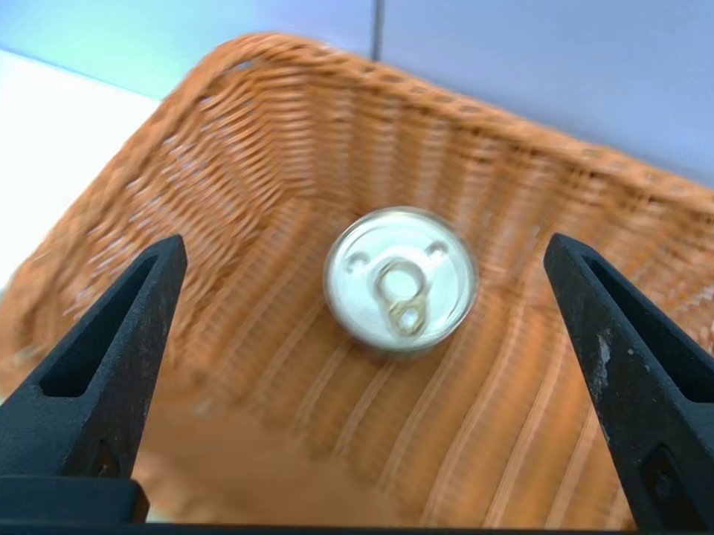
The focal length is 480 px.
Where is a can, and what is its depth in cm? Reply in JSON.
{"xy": [402, 277], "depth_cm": 22.7}
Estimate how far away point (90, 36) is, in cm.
31.0
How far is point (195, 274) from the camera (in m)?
0.254
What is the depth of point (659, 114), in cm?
18.8
